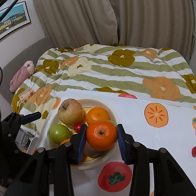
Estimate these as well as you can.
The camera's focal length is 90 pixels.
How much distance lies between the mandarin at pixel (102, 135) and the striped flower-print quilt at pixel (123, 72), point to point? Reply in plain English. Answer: distance from the mandarin at pixel (102, 135) to the striped flower-print quilt at pixel (123, 72) is roughly 64.1 cm
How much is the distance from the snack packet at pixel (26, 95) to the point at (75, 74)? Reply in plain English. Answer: distance from the snack packet at pixel (26, 95) to the point at (75, 74) is roughly 48.3 cm
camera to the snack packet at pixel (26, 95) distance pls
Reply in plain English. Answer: The snack packet at pixel (26, 95) appears at a camera distance of 62.6 cm.
